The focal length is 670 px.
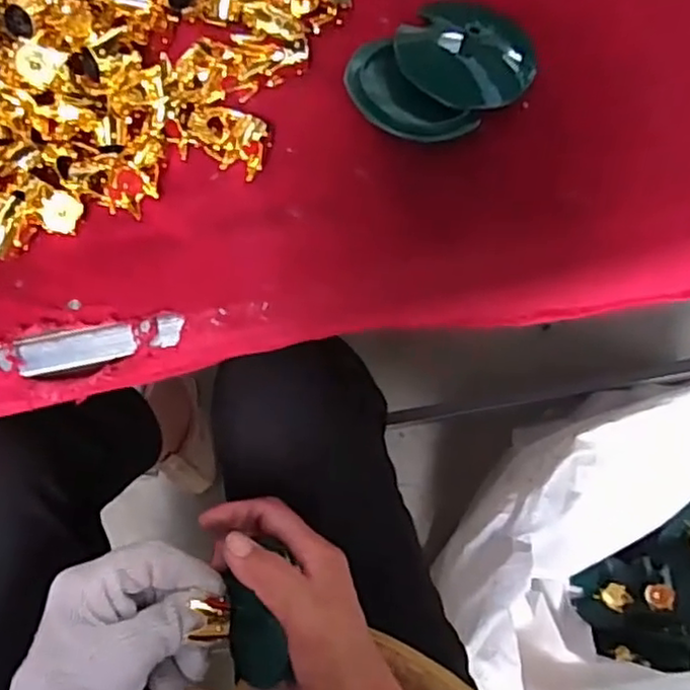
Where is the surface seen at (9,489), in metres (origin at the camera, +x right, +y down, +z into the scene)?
(-0.258, 0.112, 0.476)

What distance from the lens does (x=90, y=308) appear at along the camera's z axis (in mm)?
365

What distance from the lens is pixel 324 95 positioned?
39.9 centimetres

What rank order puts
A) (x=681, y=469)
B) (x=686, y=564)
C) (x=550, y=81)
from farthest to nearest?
(x=686, y=564), (x=681, y=469), (x=550, y=81)

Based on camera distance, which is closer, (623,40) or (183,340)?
(183,340)

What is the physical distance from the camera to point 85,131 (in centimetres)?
37.2

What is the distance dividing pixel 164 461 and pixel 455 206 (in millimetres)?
550

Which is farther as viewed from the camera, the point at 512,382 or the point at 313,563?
the point at 512,382

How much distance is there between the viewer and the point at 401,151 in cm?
39.0

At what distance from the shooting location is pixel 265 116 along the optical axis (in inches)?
15.47

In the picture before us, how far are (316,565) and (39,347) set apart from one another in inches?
7.79

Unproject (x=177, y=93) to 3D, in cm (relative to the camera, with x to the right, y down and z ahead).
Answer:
(-9.5, -14.0, 37.3)

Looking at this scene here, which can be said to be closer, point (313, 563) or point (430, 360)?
point (313, 563)

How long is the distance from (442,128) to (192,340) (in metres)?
0.174

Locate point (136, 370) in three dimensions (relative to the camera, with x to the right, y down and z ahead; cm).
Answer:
(-11.7, 1.4, 35.9)

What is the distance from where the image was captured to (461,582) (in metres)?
0.650

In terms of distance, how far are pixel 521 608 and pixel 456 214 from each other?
0.501 metres

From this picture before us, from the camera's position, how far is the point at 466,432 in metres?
0.988

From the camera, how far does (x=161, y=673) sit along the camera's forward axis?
1.145 feet

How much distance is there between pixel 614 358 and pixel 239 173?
2.756 feet

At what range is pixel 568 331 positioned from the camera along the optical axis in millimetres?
1119

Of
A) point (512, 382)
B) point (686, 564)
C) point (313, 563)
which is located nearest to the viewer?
point (313, 563)

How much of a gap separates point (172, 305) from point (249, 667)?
207 millimetres
